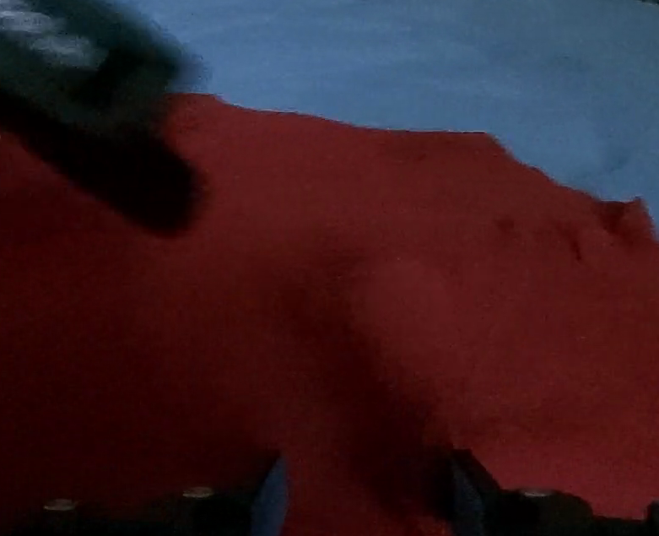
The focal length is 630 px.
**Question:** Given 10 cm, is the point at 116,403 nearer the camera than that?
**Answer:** no

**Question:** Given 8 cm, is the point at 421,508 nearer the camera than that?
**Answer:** no

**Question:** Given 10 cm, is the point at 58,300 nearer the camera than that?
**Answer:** no

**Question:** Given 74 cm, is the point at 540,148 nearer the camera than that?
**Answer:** yes

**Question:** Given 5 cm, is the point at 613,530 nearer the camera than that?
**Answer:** no

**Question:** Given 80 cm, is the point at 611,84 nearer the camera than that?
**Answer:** yes

